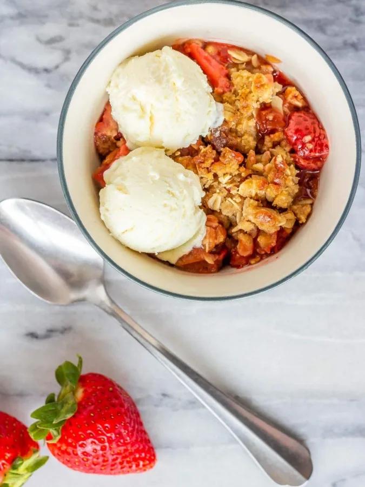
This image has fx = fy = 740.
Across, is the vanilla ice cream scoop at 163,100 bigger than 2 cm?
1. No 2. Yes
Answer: 2.
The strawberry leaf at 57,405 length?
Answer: 4 cm
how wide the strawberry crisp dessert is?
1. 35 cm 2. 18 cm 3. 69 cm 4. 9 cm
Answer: 4.
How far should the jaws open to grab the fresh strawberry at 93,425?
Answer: 4 cm
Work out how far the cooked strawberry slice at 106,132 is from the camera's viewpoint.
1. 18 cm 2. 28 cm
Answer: 2.
